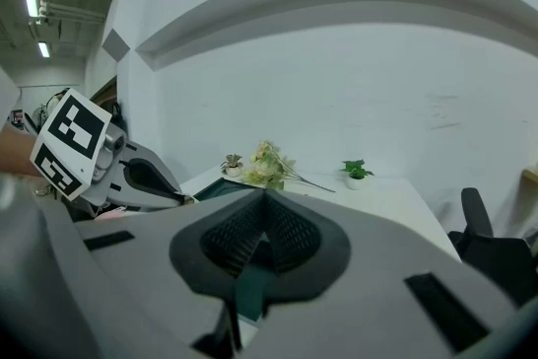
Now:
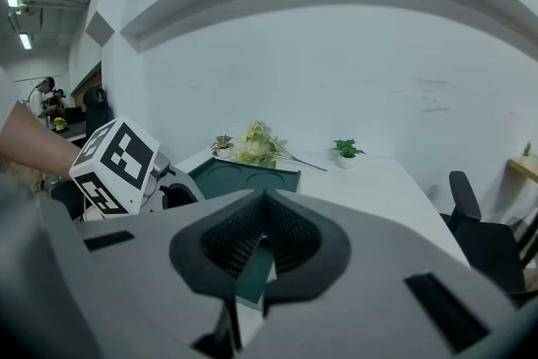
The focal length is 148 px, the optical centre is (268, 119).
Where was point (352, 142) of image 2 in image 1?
[361, 163]
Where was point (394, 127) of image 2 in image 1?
[404, 147]
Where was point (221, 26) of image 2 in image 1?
[232, 48]
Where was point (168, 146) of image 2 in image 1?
[180, 163]
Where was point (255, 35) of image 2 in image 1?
[265, 57]
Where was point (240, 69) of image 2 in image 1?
[250, 90]
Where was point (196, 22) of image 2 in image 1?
[208, 43]
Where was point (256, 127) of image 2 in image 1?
[265, 147]
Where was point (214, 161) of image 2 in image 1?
[223, 181]
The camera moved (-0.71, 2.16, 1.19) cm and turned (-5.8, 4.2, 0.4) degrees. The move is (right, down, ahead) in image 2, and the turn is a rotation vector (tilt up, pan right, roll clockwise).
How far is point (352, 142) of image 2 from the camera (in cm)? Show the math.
Match in image 1: (361, 163)
Lens distortion: too large to triangulate
Estimated depth ≈ 45.8 cm
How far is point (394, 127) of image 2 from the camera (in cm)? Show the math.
Match in image 1: (404, 147)
Lens distortion: too large to triangulate
Estimated depth ≈ 44.4 cm
